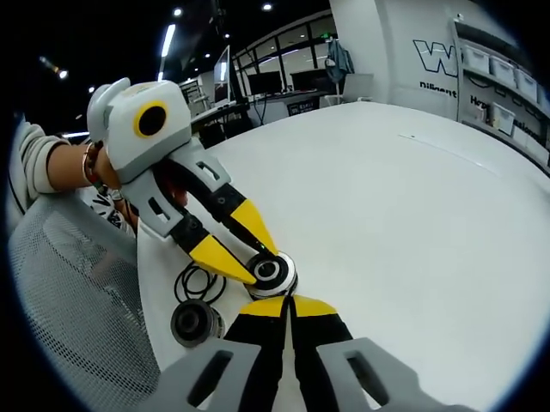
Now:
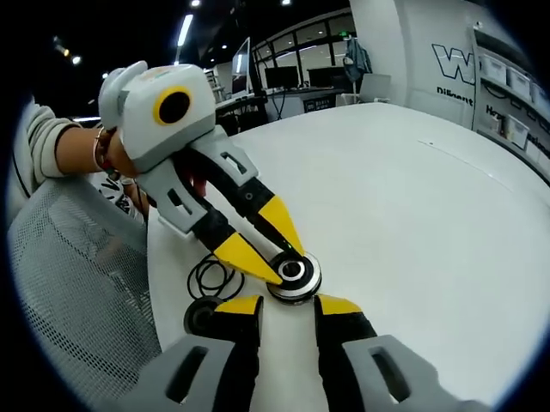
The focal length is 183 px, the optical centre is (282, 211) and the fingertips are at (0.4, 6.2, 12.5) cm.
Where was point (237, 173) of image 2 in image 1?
[212, 181]
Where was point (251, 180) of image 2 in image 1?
[224, 186]
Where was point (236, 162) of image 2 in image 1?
[211, 171]
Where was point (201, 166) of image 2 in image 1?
[179, 175]
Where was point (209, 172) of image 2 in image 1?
[186, 180]
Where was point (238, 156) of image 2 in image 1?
[212, 165]
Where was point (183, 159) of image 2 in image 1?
[162, 169]
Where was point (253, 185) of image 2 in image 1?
[226, 191]
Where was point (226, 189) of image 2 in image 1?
[201, 195]
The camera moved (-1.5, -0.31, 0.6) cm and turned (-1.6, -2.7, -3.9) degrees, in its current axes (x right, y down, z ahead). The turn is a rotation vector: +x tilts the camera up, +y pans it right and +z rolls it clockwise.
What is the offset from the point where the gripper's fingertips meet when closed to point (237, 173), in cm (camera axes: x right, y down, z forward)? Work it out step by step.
Match in image 1: (212, 181)
Lens distortion: too large to triangulate
Depth ~ 13.1 cm
Right of the camera ~ -3.4 cm
Down from the camera ~ -2.8 cm
Offset = (right, down, depth) - fingertips = (-3.4, -2.8, 13.1) - (0.4, 6.2, 12.5) = (-3.8, -9.0, 0.6) cm
Between the fingers? no
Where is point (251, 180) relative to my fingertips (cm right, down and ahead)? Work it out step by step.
Match in image 1: (224, 186)
Lens distortion: too large to triangulate
Depth ~ 13.3 cm
Right of the camera = (x - centre x) * depth / focal length = (251 - 282) * 13.3 / 183 = -2.3 cm
Down from the camera = (y - centre y) * depth / focal length = (180 - 211) * 13.3 / 183 = -2.3 cm
Offset = (right, down, depth) - fingertips = (-2.3, -2.3, 13.3) - (0.4, 6.2, 12.5) = (-2.7, -8.5, 0.8) cm
Between the fingers? no
